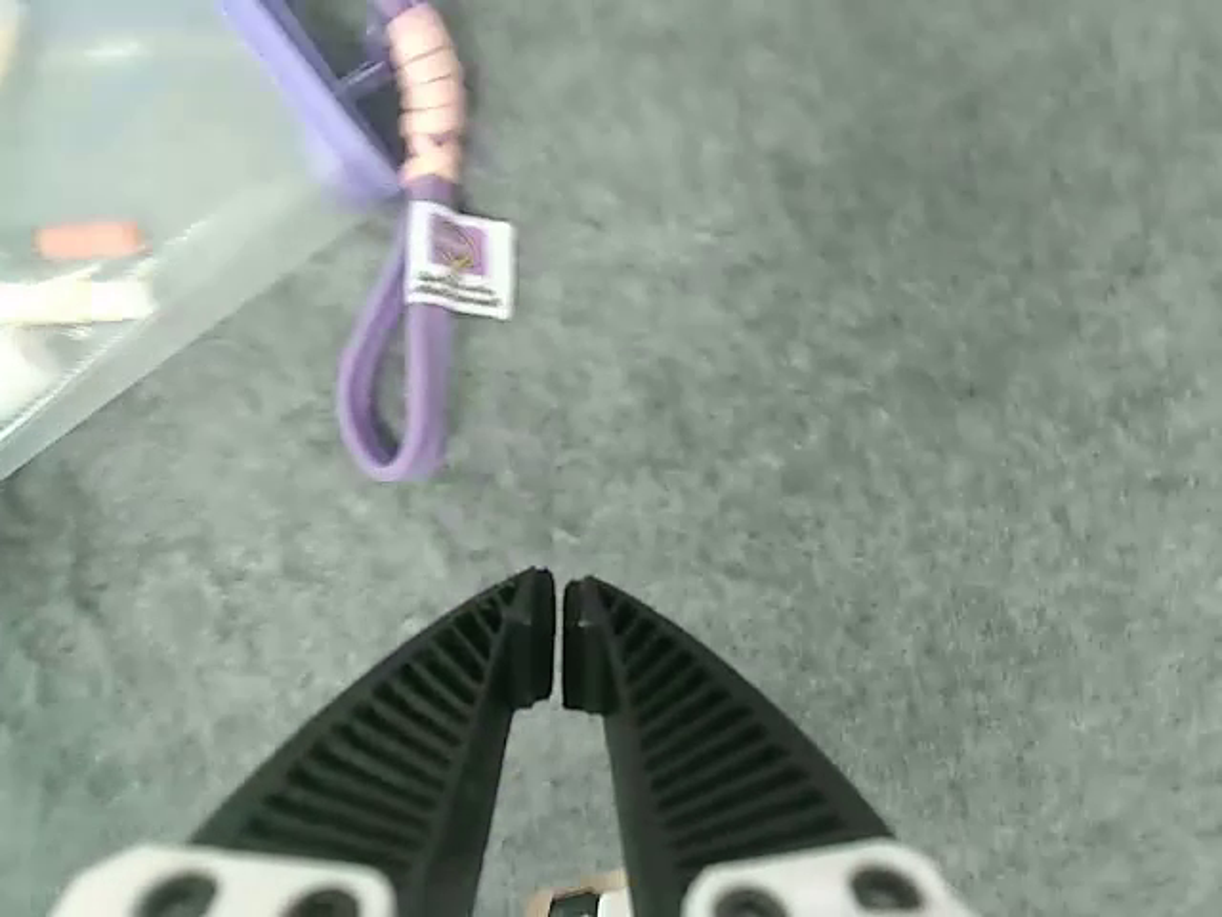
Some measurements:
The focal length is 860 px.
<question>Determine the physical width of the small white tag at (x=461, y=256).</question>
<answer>I'd estimate 3.1 cm.</answer>
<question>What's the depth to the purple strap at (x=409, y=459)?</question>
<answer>Approximately 24.7 cm.</answer>
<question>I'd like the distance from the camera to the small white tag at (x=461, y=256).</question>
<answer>About 24.8 cm from the camera.</answer>
